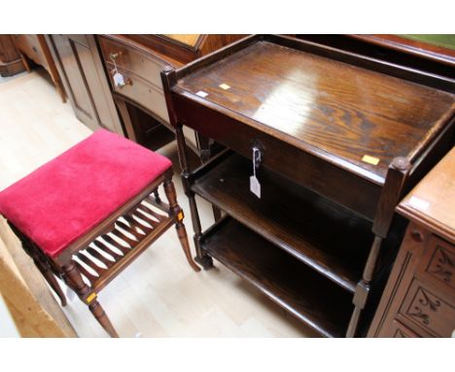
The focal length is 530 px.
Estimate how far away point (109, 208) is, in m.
1.471
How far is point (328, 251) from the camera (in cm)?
140.1
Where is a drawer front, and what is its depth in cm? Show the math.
Location: (281, 157)
Edges: (174, 104), (376, 204)
Apparent span = sqrt((376 - 174)^2 + (204 - 104)^2) = 225 px
Physical span ≈ 53.0 cm
Distance = focal length * physical span / apparent span = 530 * 53.0 / 225 = 124.8 cm
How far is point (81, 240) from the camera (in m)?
1.433
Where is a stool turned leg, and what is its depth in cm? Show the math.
Location: (179, 222)
Edges: (166, 179), (195, 271)
Apparent span = sqrt((195 - 166)^2 + (271 - 179)^2) = 96 px
Physical span ≈ 30.7 cm
Distance = focal length * physical span / apparent span = 530 * 30.7 / 96 = 169.5 cm
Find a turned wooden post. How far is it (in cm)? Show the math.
Location: (185, 167)
Edges: (165, 67), (204, 268)
Apparent span = sqrt((204 - 165)^2 + (268 - 67)^2) = 205 px
Physical span ≈ 59.7 cm
Distance = focal length * physical span / apparent span = 530 * 59.7 / 205 = 154.3 cm
